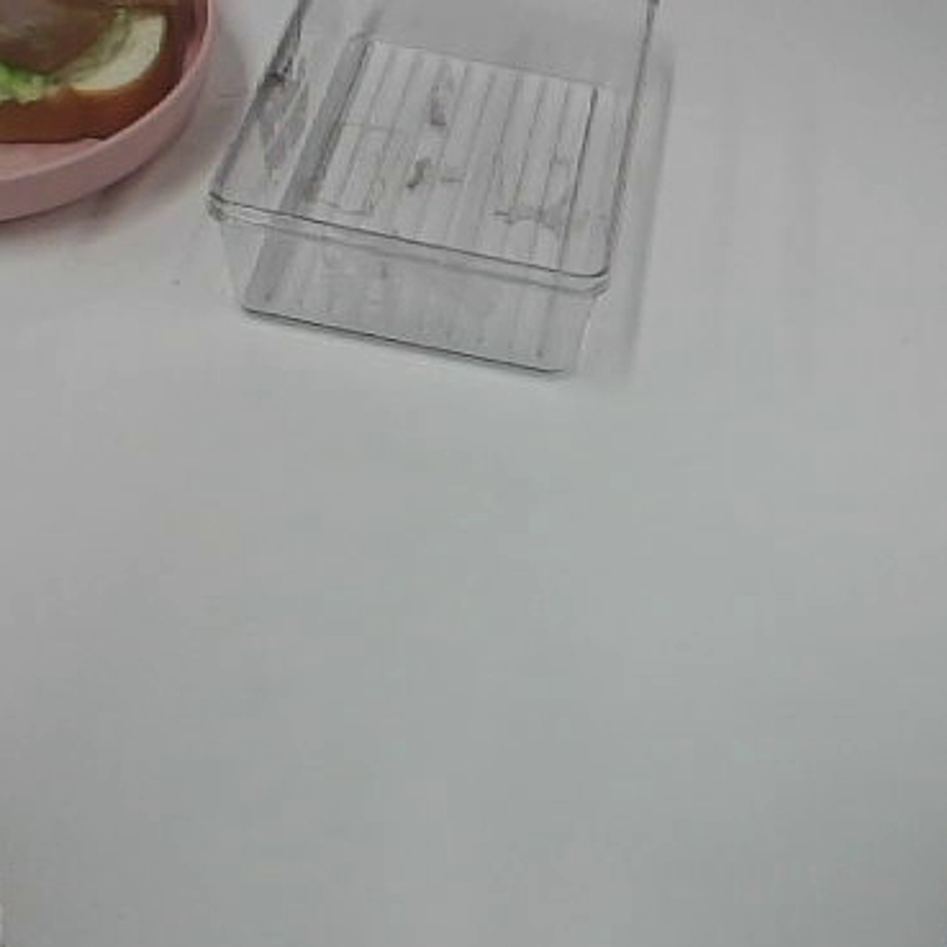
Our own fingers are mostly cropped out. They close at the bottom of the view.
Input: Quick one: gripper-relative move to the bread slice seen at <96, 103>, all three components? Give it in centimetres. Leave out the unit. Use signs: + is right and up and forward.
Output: (-13, +6, +40)
